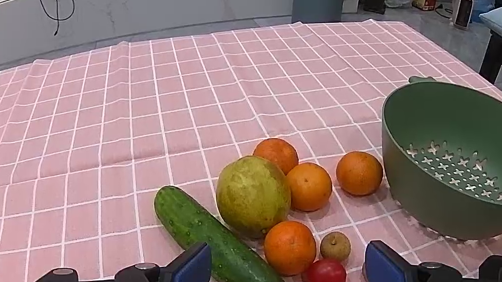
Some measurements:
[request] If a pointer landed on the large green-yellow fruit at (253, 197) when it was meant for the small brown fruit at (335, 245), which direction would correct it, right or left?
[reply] right
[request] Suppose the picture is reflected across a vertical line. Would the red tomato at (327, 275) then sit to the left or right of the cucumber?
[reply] left
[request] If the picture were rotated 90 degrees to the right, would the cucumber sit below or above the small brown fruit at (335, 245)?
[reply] above
